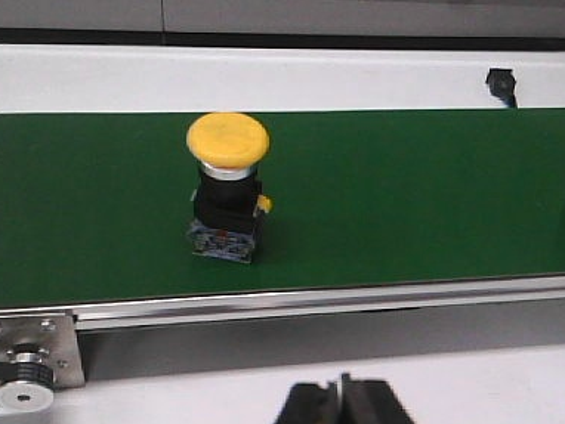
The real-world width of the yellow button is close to 3.8 centimetres.
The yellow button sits 33.8 centimetres from the camera.
